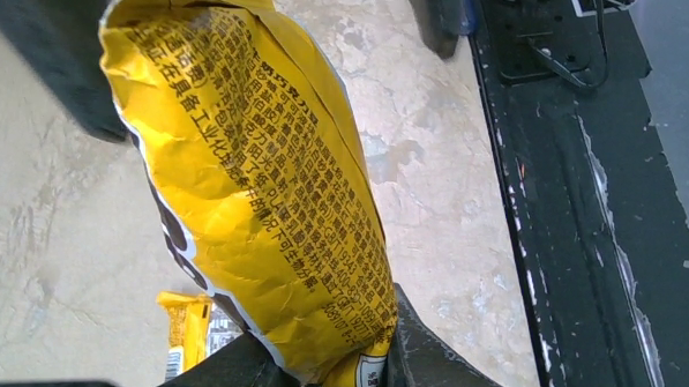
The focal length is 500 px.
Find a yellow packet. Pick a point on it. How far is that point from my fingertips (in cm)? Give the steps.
Where the fingertips would meet: at (348, 297), depth ≈ 14.8 cm
Yellow packet: at (229, 92), depth ≈ 6.5 cm
Forward = object depth - fingertip depth = 6.5 - 14.8 = -8.3 cm
Right of the fingertips ≈ -1.1 cm
Down from the fingertips ≈ -4.1 cm
Total distance = √(forward² + right² + down²) = √((-8.3)² + (-1.1)² + (-4.1)²) = 9.3 cm
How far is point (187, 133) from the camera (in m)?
0.062
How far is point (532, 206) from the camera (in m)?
0.351
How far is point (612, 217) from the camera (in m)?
0.336
